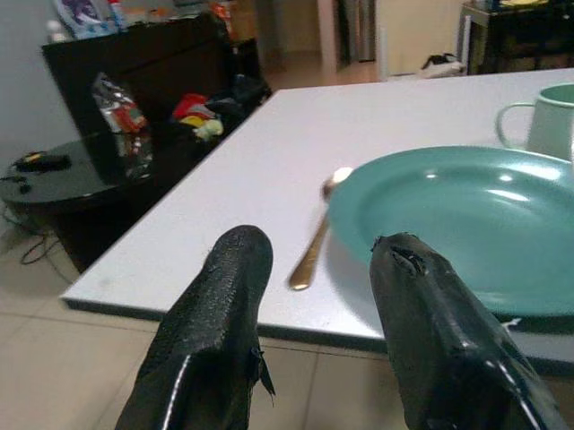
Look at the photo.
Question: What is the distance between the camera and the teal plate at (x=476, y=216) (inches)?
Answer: Looks like 12.1 inches.

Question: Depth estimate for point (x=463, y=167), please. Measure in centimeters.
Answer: Roughly 33.8 centimeters from the viewpoint.

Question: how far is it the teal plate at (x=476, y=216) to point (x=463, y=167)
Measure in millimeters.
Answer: Around 55 millimeters.

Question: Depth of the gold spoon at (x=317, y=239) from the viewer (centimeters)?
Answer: Roughly 31.4 centimeters from the viewpoint.

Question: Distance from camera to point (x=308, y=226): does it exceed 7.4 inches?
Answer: Yes

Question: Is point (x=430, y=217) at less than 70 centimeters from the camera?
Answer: Yes

